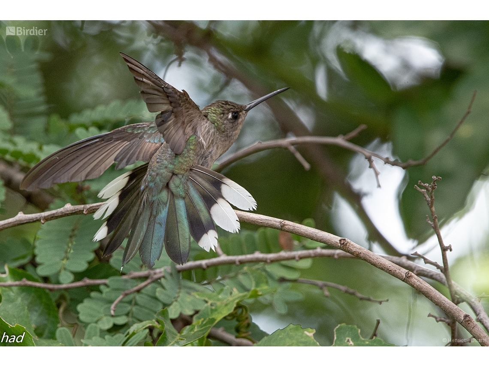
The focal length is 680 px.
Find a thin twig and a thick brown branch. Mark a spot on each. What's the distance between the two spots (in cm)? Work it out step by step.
Thin twig: pixel (341, 142), depth ≈ 30.5 cm
Thick brown branch: pixel (278, 109), depth ≈ 41.3 cm
Offset across the image ≈ 3.5 cm
Depth offset = 41.3 - 30.5 = 10.8 cm
Total distance = √(offset across the image² + depth offset²) = √(3.5² + 10.8²) = 11.4 cm
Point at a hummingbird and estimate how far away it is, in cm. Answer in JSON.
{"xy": [163, 175], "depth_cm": 26.6}
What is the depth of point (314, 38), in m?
0.414
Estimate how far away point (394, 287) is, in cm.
36.3
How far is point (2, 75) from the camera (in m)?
0.331
